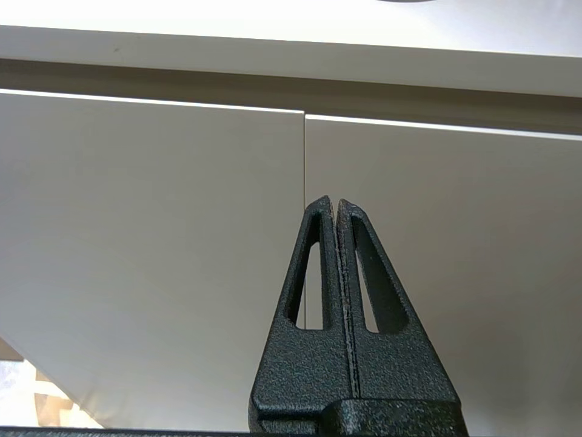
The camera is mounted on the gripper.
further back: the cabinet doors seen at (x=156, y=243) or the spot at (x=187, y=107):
the cabinet doors seen at (x=156, y=243)
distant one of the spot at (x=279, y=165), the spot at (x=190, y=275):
the spot at (x=190, y=275)
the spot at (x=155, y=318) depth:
51.1 centimetres
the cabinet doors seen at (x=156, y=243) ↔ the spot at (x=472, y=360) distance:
37.9 centimetres
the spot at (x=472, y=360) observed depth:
45.0 centimetres
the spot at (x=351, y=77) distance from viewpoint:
25.2 centimetres
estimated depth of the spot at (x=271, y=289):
41.8 centimetres
